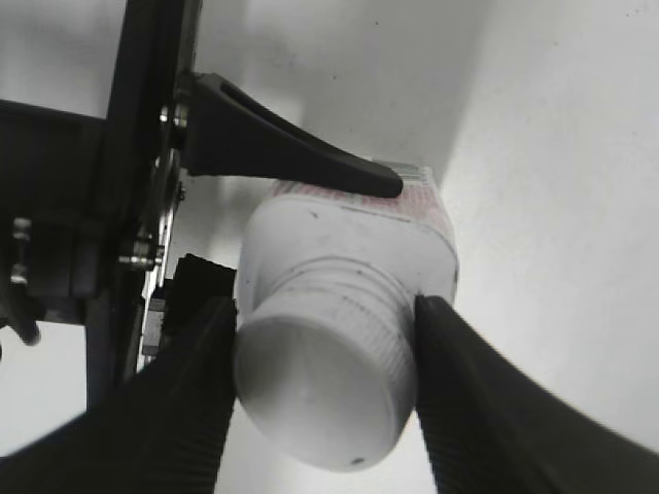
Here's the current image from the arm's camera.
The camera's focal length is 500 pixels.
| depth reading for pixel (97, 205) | 130mm |
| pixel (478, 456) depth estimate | 77mm |
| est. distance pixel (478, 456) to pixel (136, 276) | 122mm |
